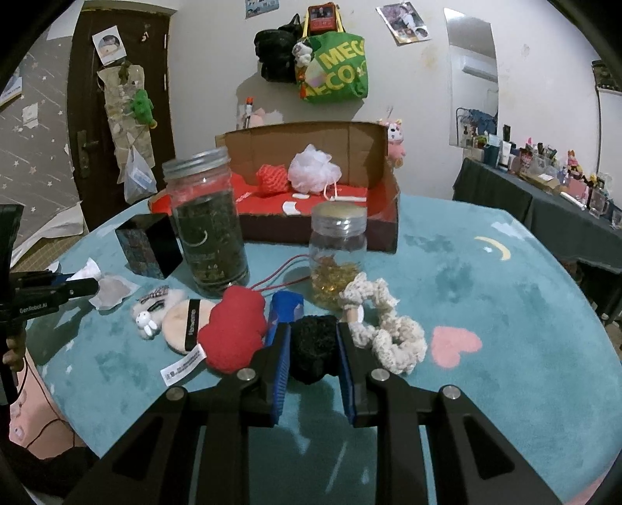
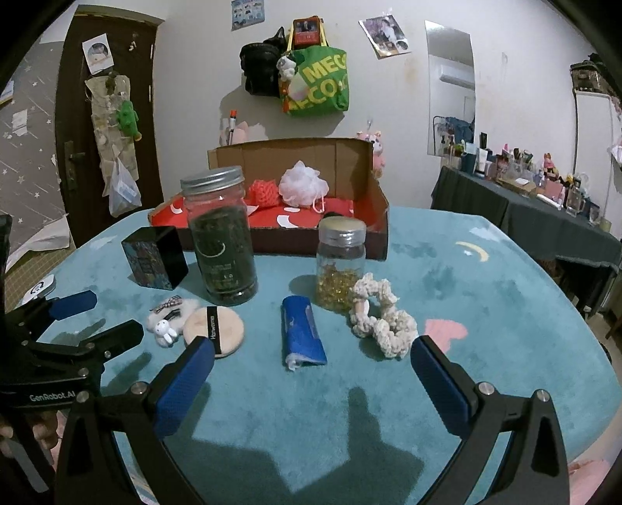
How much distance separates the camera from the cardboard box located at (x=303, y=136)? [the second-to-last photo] 43.4 cm.
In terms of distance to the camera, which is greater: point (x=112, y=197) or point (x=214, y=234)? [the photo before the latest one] Point (x=112, y=197).
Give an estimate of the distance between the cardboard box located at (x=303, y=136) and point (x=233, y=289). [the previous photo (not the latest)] 39.0 cm.
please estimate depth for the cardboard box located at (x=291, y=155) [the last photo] 47.5 cm.
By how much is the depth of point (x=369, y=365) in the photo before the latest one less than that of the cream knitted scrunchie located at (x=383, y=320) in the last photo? 9.5 cm.
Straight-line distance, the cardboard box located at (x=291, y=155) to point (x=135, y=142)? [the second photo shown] 133.7 cm.
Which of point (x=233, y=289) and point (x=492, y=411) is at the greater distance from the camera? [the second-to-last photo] Point (x=233, y=289).
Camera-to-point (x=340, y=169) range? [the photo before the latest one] 45.7 cm.
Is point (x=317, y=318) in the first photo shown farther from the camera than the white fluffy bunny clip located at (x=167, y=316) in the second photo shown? Nope.
